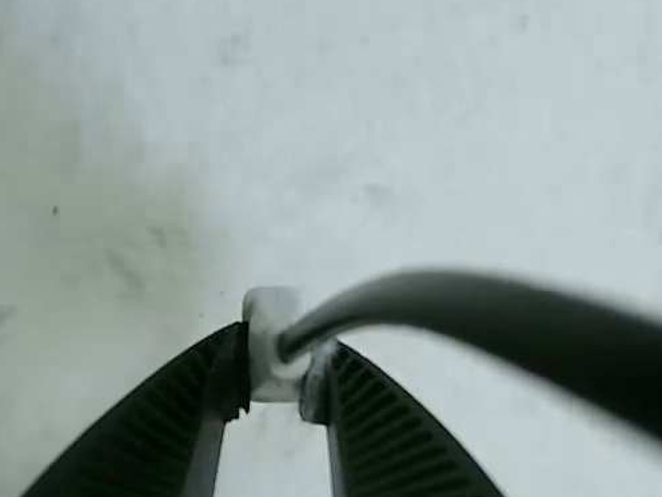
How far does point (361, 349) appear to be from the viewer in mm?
181

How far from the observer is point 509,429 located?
182 mm

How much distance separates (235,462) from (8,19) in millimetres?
152

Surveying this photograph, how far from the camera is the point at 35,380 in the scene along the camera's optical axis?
0.177 m

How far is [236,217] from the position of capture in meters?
0.182

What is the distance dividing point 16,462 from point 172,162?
0.101m

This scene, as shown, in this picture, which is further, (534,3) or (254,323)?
(534,3)

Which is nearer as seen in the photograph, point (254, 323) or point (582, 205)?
point (254, 323)

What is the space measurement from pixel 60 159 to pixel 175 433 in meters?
0.115

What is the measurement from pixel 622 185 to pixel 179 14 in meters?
0.144

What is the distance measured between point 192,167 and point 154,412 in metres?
0.096

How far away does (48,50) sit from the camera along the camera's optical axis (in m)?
0.183

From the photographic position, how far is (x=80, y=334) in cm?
17.8

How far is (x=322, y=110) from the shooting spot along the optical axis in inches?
7.30

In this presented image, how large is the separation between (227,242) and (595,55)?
12.6 cm

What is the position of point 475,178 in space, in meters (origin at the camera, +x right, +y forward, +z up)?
(0.044, 0.186, 0.021)

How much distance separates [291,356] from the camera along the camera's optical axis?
0.401 feet

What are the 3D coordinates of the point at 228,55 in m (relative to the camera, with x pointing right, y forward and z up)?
(-0.031, 0.185, 0.059)

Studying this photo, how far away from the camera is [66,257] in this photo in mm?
179

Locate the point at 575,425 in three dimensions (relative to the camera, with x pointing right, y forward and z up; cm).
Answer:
(7.4, 18.3, -5.3)
